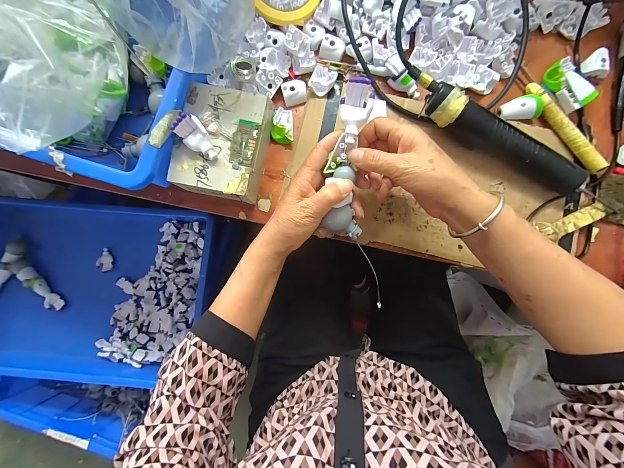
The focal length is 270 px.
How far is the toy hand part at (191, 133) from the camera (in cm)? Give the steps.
Edge pixels: (177, 116), (216, 158)
Actual span: about 6.2 cm
Span in the image = sqrt((216 - 177)^2 + (158 - 116)^2) = 57 px
Depth = focal length * actual span / span in the image = 270 * 6.2 / 57 = 29.4 cm
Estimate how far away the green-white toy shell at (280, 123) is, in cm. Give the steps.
Edge pixels: (282, 107), (282, 144)
Actual span: about 4.9 cm
Span in the image = 144 - 107 = 37 px
Depth = focal length * actual span / span in the image = 270 * 4.9 / 37 = 35.8 cm
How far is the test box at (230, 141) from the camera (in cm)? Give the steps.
Edge pixels: (234, 89), (212, 196)
Actual span: about 13.3 cm
Span in the image = sqrt((234 - 212)^2 + (196 - 89)^2) = 109 px
Depth = focal length * actual span / span in the image = 270 * 13.3 / 109 = 32.9 cm
